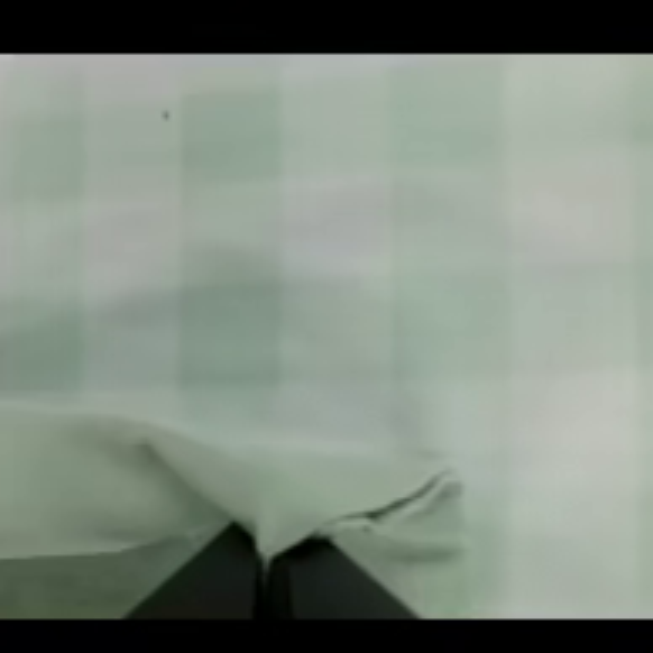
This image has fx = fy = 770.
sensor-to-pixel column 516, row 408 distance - 26.3 centimeters.
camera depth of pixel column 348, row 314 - 27.7 centimeters.
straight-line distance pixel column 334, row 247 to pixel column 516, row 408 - 8.5 centimeters.
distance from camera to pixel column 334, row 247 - 28.2 centimeters.
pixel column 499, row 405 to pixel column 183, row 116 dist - 15.9 centimeters.
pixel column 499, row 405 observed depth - 26.4 centimeters.
